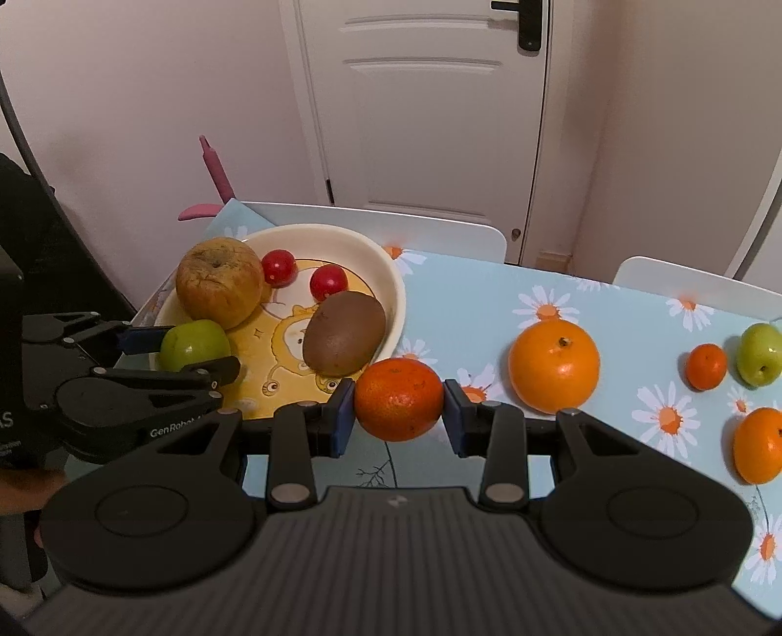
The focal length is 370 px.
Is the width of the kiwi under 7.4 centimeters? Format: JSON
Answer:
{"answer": true}
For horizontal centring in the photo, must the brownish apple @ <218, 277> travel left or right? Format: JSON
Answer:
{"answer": "right"}
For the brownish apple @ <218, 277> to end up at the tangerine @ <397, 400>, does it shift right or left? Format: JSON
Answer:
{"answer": "right"}
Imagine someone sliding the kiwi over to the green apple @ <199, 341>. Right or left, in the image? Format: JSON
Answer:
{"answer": "left"}
